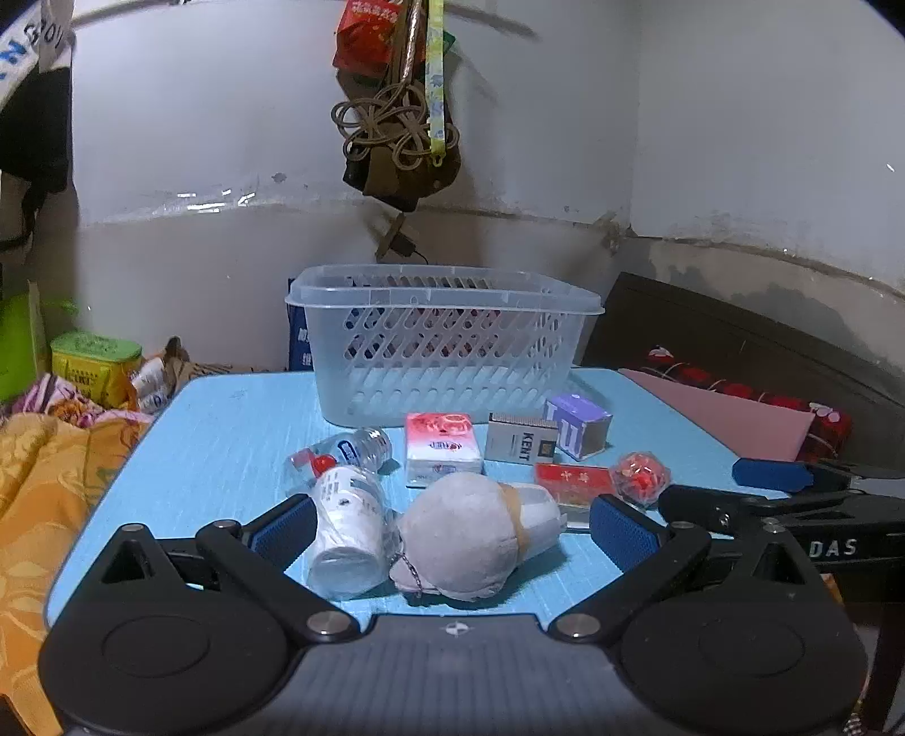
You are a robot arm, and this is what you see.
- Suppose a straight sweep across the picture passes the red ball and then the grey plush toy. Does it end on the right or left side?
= left
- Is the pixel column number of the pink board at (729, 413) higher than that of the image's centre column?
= yes
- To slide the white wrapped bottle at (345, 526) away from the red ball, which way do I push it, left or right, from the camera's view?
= left
